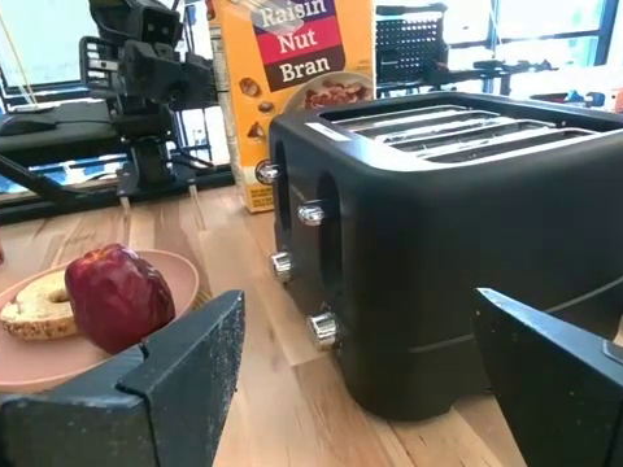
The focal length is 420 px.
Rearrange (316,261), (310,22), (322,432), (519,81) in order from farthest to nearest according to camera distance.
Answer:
(519,81), (310,22), (316,261), (322,432)

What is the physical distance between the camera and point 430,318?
0.236 metres

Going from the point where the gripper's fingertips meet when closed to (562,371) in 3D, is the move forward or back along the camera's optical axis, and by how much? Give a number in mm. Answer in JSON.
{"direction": "back", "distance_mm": 37}

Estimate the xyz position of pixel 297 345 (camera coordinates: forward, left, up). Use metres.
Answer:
(0.349, 0.011, -0.093)

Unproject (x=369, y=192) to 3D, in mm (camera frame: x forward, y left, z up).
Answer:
(218, -30, 21)

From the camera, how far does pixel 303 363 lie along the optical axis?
1.081ft

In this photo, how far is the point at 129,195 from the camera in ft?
2.220

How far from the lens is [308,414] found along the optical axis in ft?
0.936

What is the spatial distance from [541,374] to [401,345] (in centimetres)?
17.2

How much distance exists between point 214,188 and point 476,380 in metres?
0.561

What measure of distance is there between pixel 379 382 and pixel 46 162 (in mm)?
942

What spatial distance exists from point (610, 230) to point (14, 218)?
75.9 centimetres

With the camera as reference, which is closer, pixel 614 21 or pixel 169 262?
pixel 169 262

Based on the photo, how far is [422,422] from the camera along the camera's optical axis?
0.893 feet

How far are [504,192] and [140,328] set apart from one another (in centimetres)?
26.9

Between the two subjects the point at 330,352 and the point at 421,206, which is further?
the point at 330,352

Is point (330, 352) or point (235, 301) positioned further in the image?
point (330, 352)

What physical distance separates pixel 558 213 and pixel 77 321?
0.340 meters

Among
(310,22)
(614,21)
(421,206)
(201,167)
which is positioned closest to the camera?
(421,206)

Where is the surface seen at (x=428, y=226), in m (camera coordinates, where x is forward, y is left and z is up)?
(0.213, -0.060, 0.004)

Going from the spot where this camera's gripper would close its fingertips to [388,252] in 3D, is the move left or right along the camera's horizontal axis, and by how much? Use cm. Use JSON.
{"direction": "right", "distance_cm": 2.8}

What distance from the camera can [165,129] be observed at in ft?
2.181

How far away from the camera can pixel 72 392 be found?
0.058m

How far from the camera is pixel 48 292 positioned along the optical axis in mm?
405

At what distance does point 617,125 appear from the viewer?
10.93 inches

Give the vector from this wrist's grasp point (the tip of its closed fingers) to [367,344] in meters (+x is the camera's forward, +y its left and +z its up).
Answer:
(0.146, -0.021, -0.049)

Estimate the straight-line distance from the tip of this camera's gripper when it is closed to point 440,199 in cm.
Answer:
11.8
